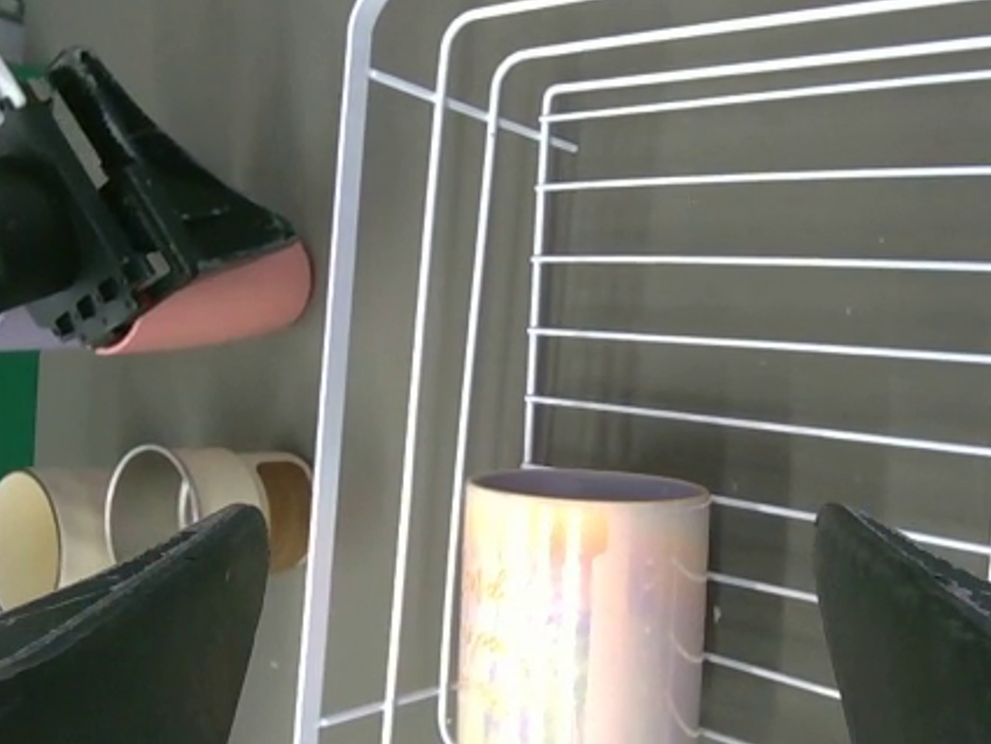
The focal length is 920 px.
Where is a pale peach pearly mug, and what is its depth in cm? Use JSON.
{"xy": [586, 560], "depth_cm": 28.1}
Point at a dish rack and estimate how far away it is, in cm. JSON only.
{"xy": [905, 218], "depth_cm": 32.6}
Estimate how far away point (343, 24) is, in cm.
49.0
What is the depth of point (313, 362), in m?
0.499
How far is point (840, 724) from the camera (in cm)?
33.7
